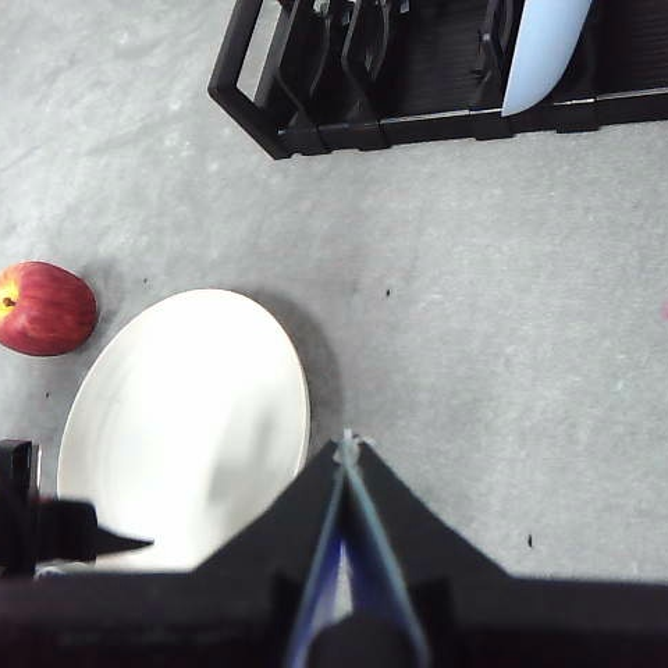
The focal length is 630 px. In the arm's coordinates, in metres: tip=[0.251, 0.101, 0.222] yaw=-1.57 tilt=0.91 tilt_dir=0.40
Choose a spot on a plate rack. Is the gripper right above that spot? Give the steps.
Plate rack: pixel (316, 98)
Where the gripper would land: (544, 555)
Gap right in the picture ≈ -0.111 m
Gap up in the picture ≈ 0.301 m
Picture right, in the arm's axes = (cos(yaw), sin(yaw)) = (cos(-1.57), sin(-1.57)) = (0.001, -1.000)
Picture up, in the arm's axes = (-sin(yaw), cos(yaw)) = (1.000, 0.001)
Move = gap right × picture right + gap up × picture up = -0.111 × (0.001, -1.000) + 0.301 × (1.000, 0.001) = (0.301, 0.111) m
Target = tip + move = (0.251, 0.101) + (0.301, 0.111) = (0.552, 0.212) m
Length of the move = √(0.301² + 0.111²) = 0.321 m
Lined up (within 0.02 m)? 0.321 ≥ 0.02, so no
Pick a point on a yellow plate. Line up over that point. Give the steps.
Yellow plate: pixel (183, 419)
Where the gripper would land: (544, 555)
Gap right in the picture ≈ -0.232 m
Gap up in the picture ≈ 0.096 m
Picture right, in the arm's axes = (cos(yaw), sin(yaw)) = (cos(-1.57), sin(-1.57)) = (0.001, -1.000)
Picture up, in the arm's axes = (-sin(yaw), cos(yaw)) = (1.000, 0.001)
Move = gap right × picture right + gap up × picture up = -0.232 × (0.001, -1.000) + 0.096 × (1.000, 0.001) = (0.096, 0.232) m
Target = tip + move = (0.251, 0.101) + (0.096, 0.232) = (0.347, 0.333) m
Length of the move = √(0.096² + 0.232²) = 0.251 m
Lined up before the move (within 0.02 m)? 0.251 ≥ 0.02, so no
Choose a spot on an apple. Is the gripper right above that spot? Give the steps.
Apple: pixel (41, 308)
Where the gripper would land: (544, 555)
Gap right in the picture ≈ -0.329 m
Gap up in the picture ≈ 0.177 m
Picture right, in the arm's axes = (cos(yaw), sin(yaw)) = (cos(-1.57), sin(-1.57)) = (0.001, -1.000)
Picture up, in the arm's axes = (-sin(yaw), cos(yaw)) = (1.000, 0.001)
Move = gap right × picture right + gap up × picture up = -0.329 × (0.001, -1.000) + 0.177 × (1.000, 0.001) = (0.177, 0.329) m
Target = tip + move = (0.251, 0.101) + (0.177, 0.329) = (0.428, 0.430) m
Length of the move = √(0.177² + 0.329²) = 0.374 m
Lined up (within 0.02 m)? 0.374 ≥ 0.02, so no
